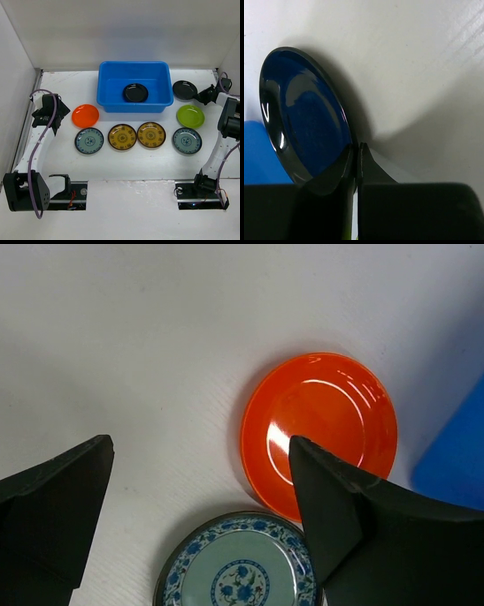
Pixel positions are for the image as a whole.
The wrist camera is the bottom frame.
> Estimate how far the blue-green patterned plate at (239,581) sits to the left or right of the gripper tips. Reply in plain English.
Roughly 2.4 cm right.
